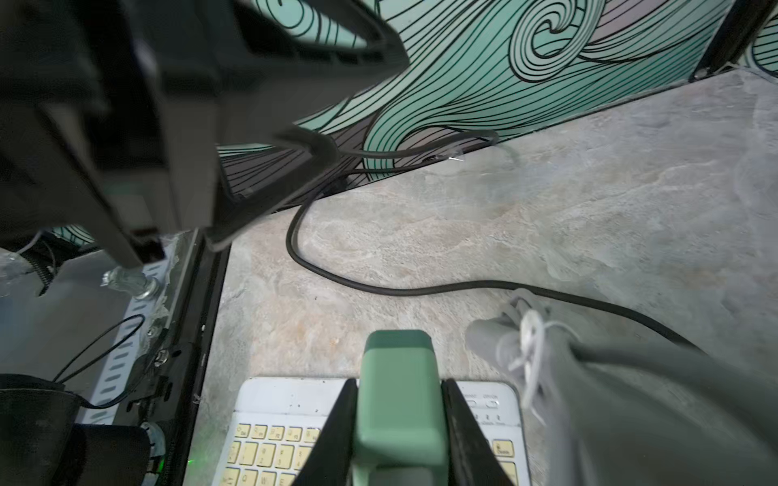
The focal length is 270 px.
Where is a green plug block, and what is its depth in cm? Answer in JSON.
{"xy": [401, 436], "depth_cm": 7.0}
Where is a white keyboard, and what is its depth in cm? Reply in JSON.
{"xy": [282, 407], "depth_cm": 24.4}
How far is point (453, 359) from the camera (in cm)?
24.1
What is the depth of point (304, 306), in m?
0.30
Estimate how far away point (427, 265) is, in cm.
29.7
